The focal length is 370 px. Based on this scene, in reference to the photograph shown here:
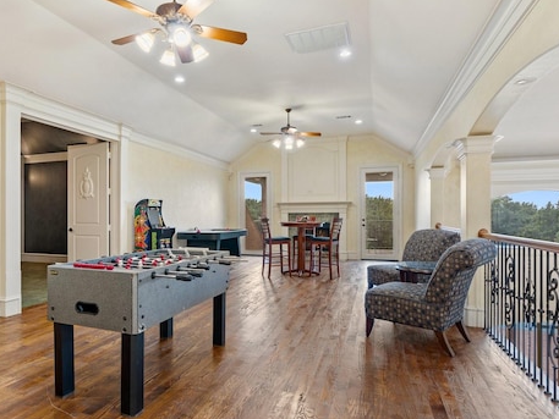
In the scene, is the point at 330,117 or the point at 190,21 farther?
the point at 330,117

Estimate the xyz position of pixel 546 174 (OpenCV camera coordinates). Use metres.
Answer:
(5.67, -0.75, 8.69)

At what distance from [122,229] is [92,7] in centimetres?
349

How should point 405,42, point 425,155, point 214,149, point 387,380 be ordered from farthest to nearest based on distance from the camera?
point 214,149 > point 425,155 > point 405,42 > point 387,380

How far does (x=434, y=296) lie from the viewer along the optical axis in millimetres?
3155

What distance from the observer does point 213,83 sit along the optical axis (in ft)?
18.4

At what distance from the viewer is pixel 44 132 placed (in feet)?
22.2

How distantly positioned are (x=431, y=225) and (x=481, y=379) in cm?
456

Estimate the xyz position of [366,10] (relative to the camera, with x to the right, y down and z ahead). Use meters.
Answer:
(0.79, -1.86, 3.63)

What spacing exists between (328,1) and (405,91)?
2.15 metres

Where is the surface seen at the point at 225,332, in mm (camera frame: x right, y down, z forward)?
(-525, 1182, 3489)

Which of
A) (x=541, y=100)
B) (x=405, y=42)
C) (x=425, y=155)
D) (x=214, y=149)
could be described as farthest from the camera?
(x=214, y=149)

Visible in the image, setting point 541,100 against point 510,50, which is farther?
point 541,100

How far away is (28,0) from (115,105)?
2.20m

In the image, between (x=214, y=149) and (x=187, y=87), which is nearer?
(x=187, y=87)

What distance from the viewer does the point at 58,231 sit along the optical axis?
25.7 feet

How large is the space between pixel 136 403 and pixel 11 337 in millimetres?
1965

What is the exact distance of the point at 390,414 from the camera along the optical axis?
2.19 m

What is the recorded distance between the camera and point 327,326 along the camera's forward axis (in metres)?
3.84

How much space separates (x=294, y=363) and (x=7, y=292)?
3261mm

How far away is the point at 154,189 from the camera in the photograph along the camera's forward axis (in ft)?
22.7

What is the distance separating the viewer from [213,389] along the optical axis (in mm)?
2388

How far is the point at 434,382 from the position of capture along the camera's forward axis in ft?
8.67
